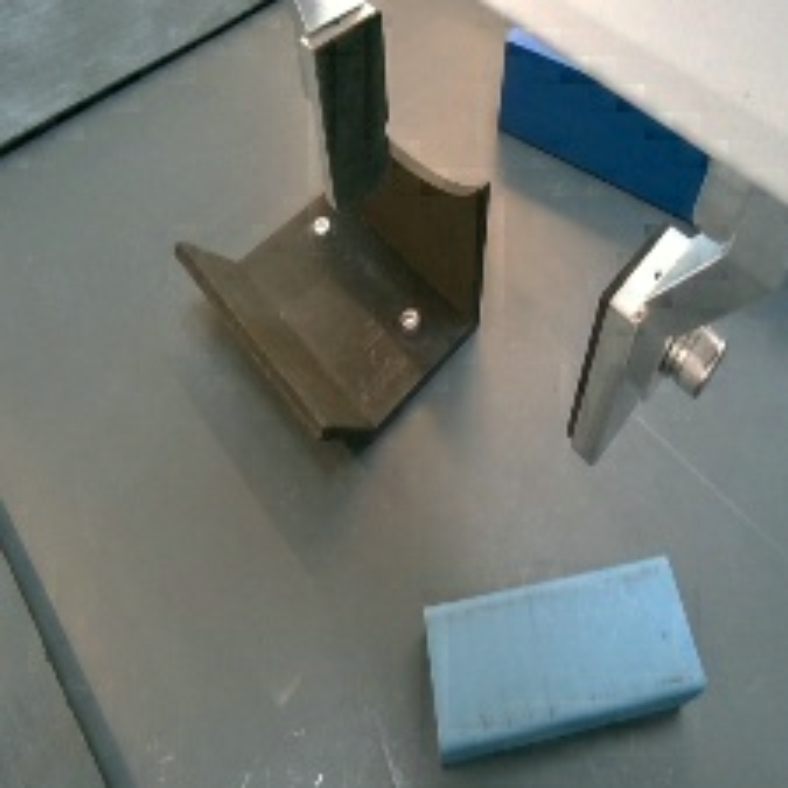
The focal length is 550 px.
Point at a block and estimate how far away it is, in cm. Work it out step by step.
Pixel: (555, 660)
Endpoints: (435, 687), (686, 624)
Size in the image = √((686 − 435)² + (687 − 624)²) = 259 px
Actual size ≈ 9.8 cm
Depth = focal length × actual size ÷ size in the image = 550 × 9.8 ÷ 259 = 20.8 cm
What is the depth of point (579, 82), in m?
0.328
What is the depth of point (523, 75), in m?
0.345
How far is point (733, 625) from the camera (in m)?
0.234
